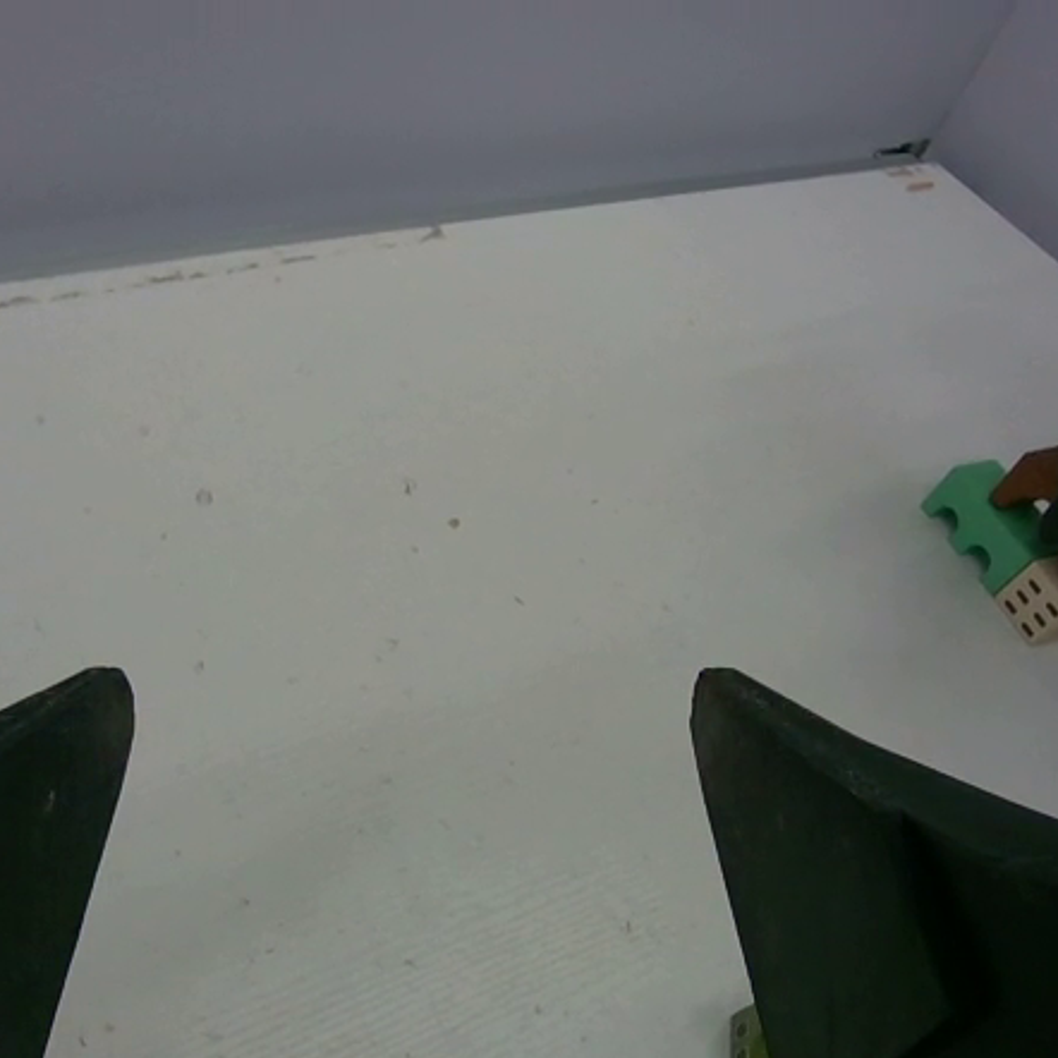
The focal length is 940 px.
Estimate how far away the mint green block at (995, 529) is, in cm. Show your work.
Real size ≈ 5.9 cm
Edge pixels: (948, 471), (1025, 566)
Apparent size = √((1025 - 948)² + (566 - 471)²) = 122 px
Distance from the camera = focal length · real size / apparent size = 940 · 5.9 / 122 = 45.5 cm
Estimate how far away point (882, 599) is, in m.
0.44
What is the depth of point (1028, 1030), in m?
0.07
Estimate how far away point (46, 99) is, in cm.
44.8
